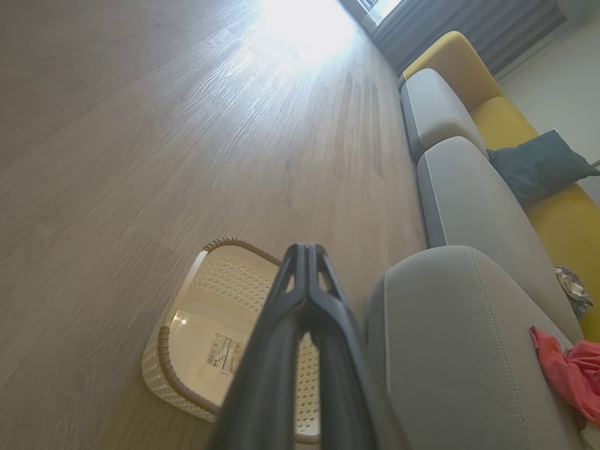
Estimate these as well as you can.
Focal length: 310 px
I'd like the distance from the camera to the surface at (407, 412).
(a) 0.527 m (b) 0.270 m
a
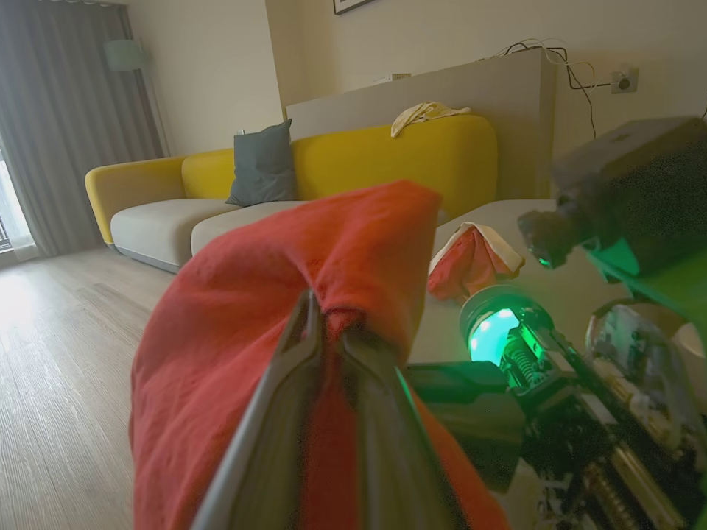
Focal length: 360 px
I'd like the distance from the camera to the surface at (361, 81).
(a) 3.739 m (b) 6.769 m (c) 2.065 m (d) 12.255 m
c
